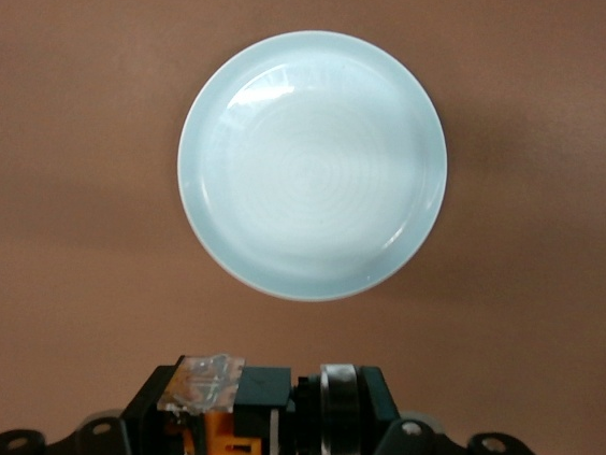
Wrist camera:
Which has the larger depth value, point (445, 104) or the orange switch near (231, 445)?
Point (445, 104), I'd say.

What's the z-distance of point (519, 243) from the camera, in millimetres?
Looks like 311 millimetres.

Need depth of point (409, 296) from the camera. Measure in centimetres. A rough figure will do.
33 centimetres, roughly.

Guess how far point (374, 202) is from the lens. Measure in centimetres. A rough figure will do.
30 centimetres, roughly.

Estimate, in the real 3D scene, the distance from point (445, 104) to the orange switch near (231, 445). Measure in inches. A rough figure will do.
10 inches or so.

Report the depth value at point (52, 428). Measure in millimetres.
Looks like 384 millimetres.

